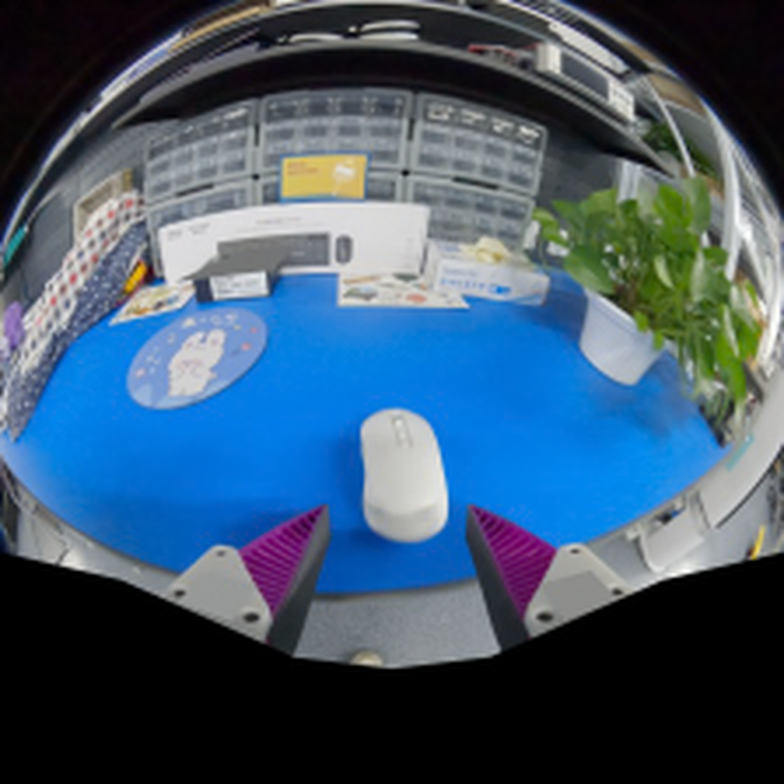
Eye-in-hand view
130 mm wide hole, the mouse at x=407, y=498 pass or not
Yes.
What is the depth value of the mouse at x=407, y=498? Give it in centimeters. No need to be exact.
19 cm.
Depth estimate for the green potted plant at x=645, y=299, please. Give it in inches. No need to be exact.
11 in.
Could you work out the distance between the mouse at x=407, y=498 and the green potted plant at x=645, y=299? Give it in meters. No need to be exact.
0.40 m.
